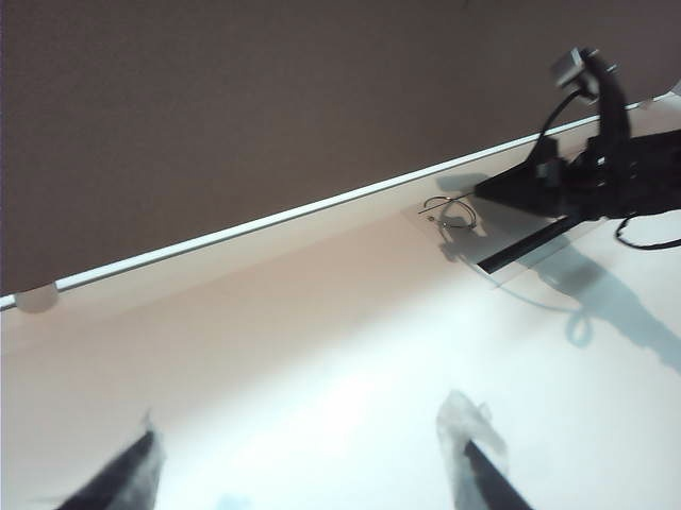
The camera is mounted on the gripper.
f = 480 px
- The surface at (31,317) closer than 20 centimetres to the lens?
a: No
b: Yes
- a
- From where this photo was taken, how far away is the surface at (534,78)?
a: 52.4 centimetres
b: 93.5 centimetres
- a
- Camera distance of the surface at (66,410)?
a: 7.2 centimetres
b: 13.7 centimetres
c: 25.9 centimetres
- c
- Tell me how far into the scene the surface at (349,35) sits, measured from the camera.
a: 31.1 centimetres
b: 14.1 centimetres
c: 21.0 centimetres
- a
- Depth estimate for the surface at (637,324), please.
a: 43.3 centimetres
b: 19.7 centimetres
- a
